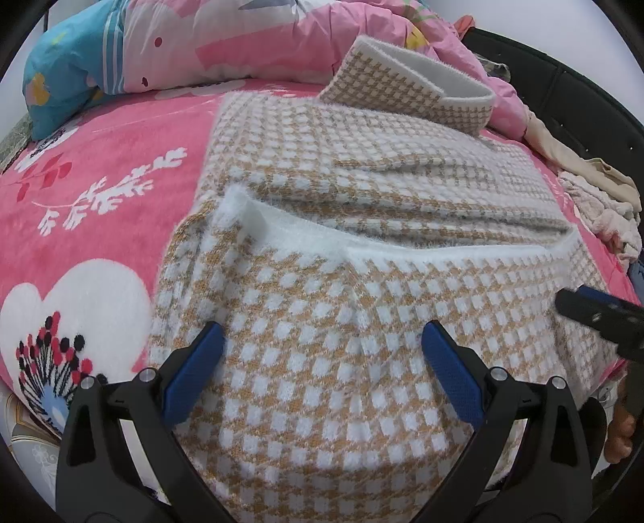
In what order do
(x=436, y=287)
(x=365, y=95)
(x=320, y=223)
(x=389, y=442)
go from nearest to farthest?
(x=389, y=442)
(x=436, y=287)
(x=320, y=223)
(x=365, y=95)

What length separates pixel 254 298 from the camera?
0.375 feet

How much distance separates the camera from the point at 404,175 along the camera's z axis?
16.8 cm

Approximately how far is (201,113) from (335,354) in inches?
12.81

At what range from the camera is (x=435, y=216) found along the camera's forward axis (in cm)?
15.0

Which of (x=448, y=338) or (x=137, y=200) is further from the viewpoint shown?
(x=137, y=200)

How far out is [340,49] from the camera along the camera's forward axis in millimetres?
322

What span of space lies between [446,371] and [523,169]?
31.6 centimetres

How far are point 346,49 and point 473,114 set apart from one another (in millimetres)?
253

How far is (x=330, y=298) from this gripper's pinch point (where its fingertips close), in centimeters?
2.0

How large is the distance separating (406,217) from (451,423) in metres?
0.122

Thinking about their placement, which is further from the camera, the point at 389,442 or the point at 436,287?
the point at 436,287

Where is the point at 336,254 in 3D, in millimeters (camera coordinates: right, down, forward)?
(7, -1, 128)

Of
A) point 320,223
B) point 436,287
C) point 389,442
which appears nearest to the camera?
point 389,442

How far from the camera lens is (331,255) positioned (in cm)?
12.8

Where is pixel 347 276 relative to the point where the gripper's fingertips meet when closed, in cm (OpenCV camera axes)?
(1.2, -2.5, -0.9)

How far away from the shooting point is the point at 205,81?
0.352m

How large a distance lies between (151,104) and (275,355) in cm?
47.4

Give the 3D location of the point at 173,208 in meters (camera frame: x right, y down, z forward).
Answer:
(-0.109, -0.035, 0.154)

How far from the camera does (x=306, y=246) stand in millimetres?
130

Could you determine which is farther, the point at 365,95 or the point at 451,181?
the point at 365,95

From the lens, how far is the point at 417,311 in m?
0.114

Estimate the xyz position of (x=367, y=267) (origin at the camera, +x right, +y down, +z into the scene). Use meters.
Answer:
(0.022, 0.006, 0.122)

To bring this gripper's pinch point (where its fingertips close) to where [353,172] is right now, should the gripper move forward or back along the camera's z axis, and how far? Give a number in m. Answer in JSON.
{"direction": "forward", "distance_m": 0.024}

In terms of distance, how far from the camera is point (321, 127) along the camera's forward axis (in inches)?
7.06

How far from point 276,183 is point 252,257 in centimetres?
4.5

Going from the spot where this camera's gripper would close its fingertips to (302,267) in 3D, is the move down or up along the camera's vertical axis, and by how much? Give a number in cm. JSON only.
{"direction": "up", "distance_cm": 2.9}
